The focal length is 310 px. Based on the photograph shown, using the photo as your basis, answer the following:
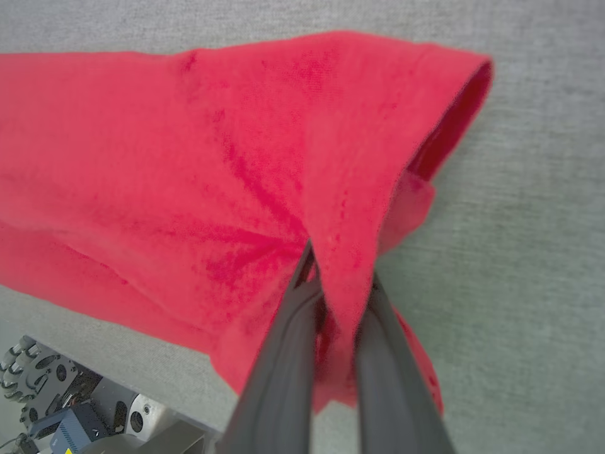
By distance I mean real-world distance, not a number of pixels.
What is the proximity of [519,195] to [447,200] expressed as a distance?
23mm

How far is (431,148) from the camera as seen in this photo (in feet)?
0.327

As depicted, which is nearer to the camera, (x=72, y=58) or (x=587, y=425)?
(x=587, y=425)

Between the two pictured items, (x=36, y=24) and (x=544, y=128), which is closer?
(x=544, y=128)

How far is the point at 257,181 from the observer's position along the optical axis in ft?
0.420

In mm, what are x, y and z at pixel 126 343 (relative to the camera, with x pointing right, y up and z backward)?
(-94, -62, -173)

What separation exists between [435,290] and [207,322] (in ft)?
0.326

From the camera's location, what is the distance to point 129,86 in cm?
15.4

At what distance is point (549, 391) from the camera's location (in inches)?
3.70

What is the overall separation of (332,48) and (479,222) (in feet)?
0.257

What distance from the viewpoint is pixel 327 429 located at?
12.7cm

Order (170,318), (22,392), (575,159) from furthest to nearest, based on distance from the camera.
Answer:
(22,392), (170,318), (575,159)

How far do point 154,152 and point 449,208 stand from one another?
0.131m

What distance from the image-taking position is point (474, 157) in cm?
9.9

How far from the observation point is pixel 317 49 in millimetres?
109

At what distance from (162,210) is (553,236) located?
156 mm

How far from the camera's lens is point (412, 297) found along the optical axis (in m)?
0.109

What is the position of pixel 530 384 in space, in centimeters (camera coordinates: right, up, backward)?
(7.6, -5.3, -9.6)

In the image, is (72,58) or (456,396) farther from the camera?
(72,58)

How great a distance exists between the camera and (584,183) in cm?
8.7

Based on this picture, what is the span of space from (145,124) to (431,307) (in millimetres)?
148

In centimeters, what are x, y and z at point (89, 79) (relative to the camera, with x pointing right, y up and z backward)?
(-10.8, 7.5, -16.3)

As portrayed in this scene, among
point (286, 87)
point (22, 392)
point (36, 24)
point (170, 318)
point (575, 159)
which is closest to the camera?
point (575, 159)
